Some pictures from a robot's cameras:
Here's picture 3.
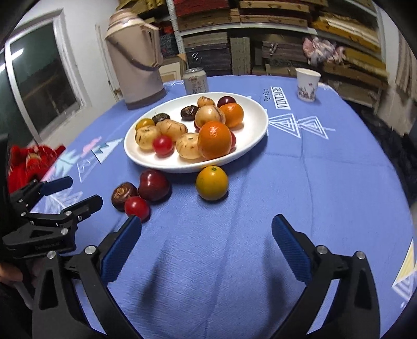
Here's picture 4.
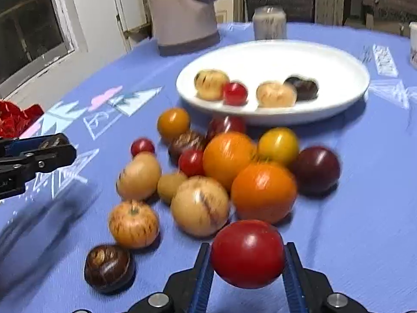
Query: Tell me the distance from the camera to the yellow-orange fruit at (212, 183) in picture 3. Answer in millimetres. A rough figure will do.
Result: The yellow-orange fruit at (212, 183) in picture 3 sits about 170 millimeters away.
